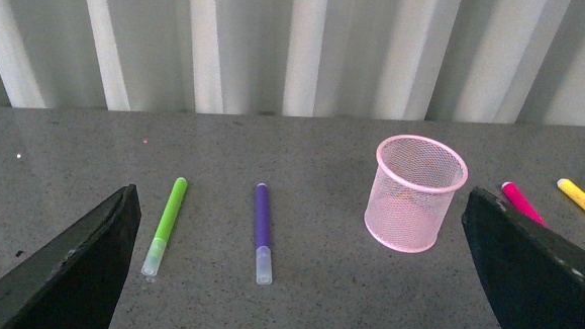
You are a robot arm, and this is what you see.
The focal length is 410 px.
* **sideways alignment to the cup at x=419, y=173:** right by 17.4 cm
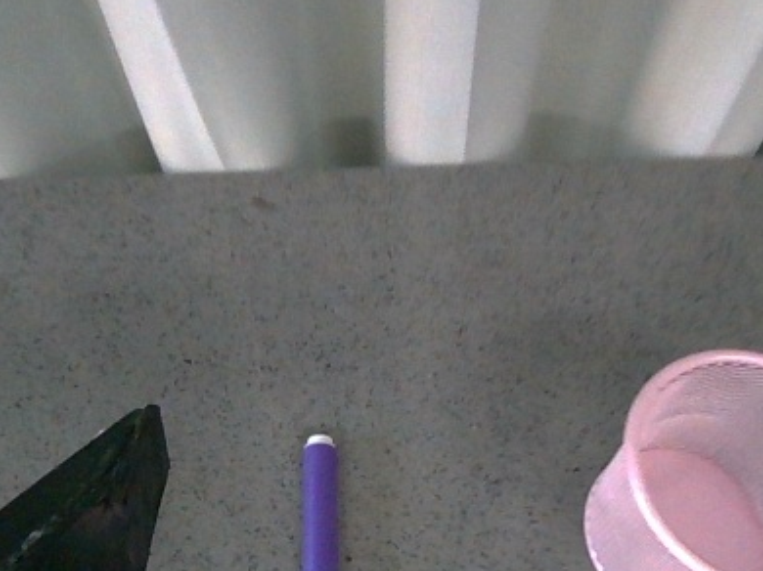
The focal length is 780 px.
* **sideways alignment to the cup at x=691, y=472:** right by 11.9 cm
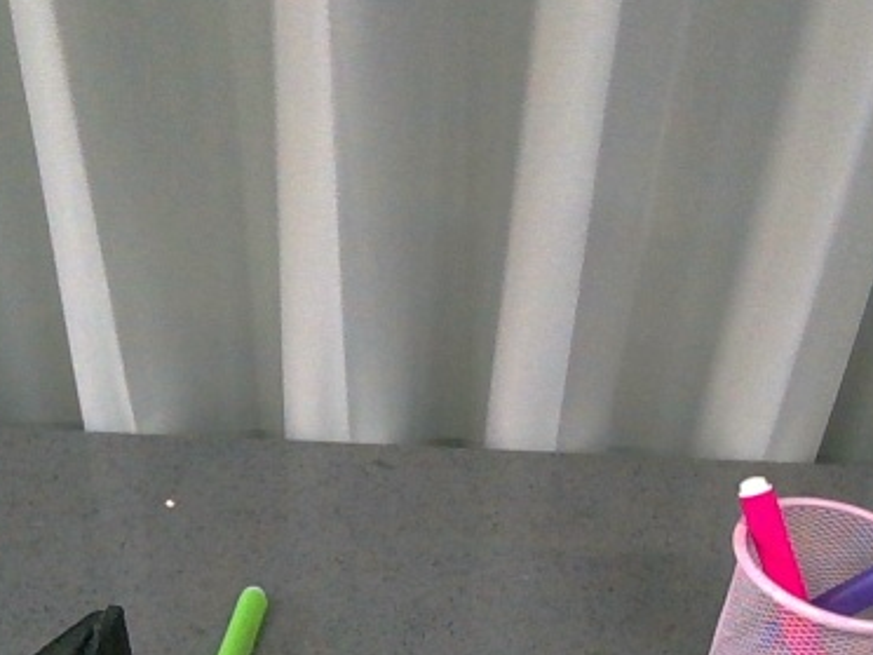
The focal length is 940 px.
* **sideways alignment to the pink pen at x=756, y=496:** right by 13.6 cm
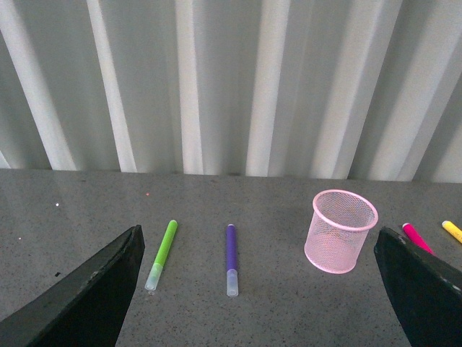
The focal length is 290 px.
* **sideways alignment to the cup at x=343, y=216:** right by 17.4 cm
